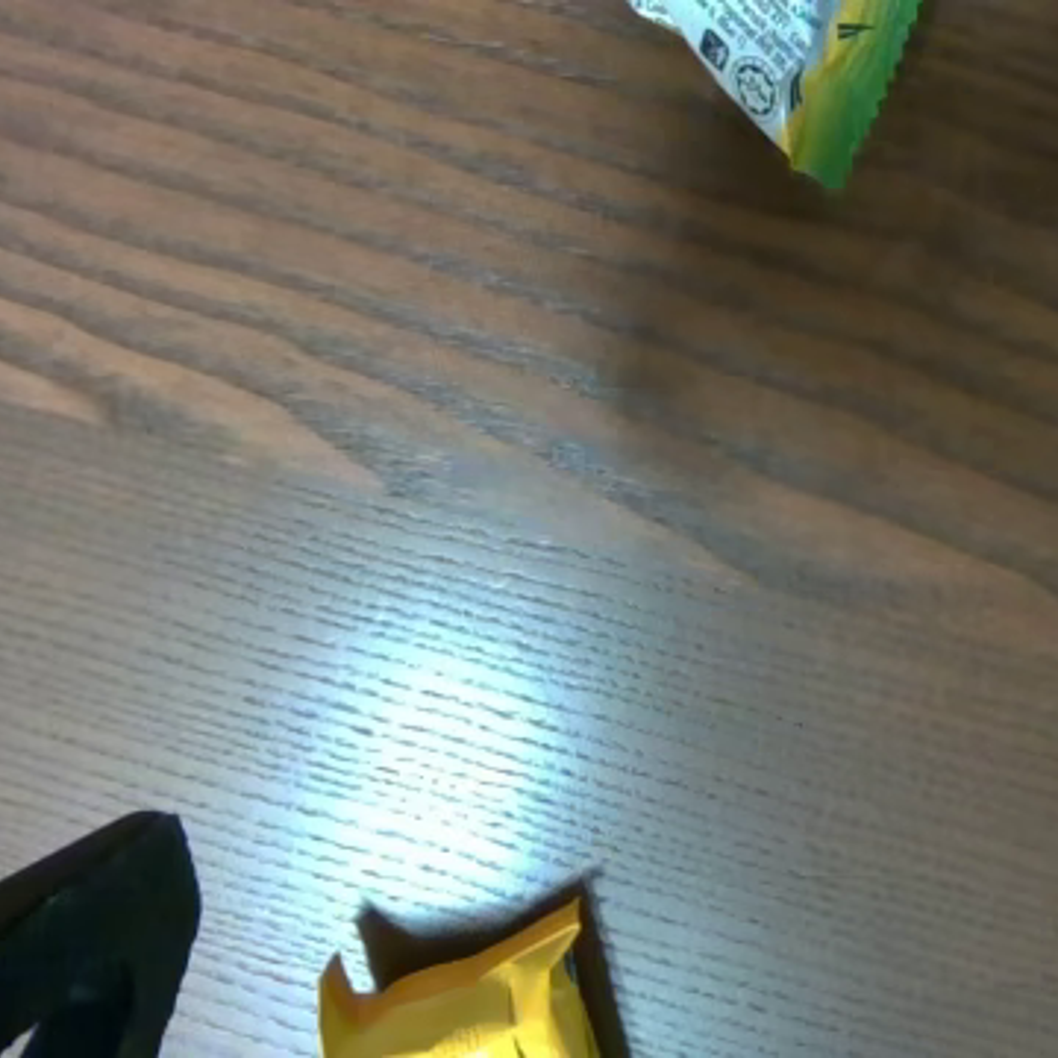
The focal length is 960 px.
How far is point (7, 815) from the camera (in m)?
0.214
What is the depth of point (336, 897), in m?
0.210
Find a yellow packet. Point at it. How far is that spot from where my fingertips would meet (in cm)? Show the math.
Where the fingertips would meet: at (615, 866), depth ≈ 9.5 cm
Yellow packet: at (489, 1003), depth ≈ 18.8 cm
Ahead = object depth - fingertip depth = 18.8 - 9.5 = 9.3 cm
Right of the fingertips ≈ -2.6 cm
Down from the fingertips ≈ 6.0 cm
Distance = sqrt(ahead^2 + right^2 + down^2) = sqrt(9.3^2 + (-2.6)^2 + 6.0^2) = 11.4 cm
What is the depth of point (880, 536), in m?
0.186
